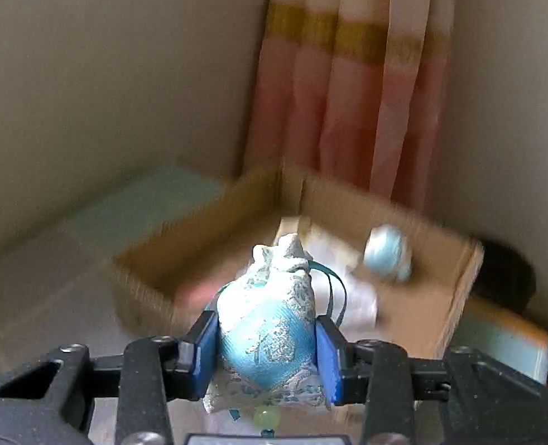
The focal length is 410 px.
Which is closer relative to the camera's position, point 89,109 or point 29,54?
point 29,54

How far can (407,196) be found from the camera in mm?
892

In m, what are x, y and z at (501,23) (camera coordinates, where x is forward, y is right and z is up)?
(0.821, 0.560, 0.488)

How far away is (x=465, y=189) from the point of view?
42.14 inches

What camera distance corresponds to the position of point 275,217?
0.498 meters

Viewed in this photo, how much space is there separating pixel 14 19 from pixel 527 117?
1070 millimetres

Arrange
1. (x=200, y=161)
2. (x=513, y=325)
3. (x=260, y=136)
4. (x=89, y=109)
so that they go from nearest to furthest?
(x=513, y=325) < (x=89, y=109) < (x=200, y=161) < (x=260, y=136)

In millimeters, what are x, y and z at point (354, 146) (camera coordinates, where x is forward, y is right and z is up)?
(754, 150, 140)

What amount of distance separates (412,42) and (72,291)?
655 millimetres

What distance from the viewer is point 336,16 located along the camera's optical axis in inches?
25.62

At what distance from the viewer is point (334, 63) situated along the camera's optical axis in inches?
27.03

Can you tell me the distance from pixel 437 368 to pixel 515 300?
1.058m

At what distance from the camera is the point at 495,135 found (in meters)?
0.956

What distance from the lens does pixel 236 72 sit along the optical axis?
0.725 m

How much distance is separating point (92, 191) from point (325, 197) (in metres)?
0.312

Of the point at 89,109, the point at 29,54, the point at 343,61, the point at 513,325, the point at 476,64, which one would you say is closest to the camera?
the point at 29,54

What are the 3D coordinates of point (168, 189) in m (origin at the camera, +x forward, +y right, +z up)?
(0.551, -0.143, 0.045)

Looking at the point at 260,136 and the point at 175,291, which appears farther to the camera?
the point at 260,136

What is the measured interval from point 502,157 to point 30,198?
1.054 metres

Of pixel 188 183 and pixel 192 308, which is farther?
pixel 188 183

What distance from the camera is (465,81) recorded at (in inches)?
36.93

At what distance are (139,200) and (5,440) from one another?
1.635 ft

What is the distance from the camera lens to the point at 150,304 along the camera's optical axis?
30.1 cm
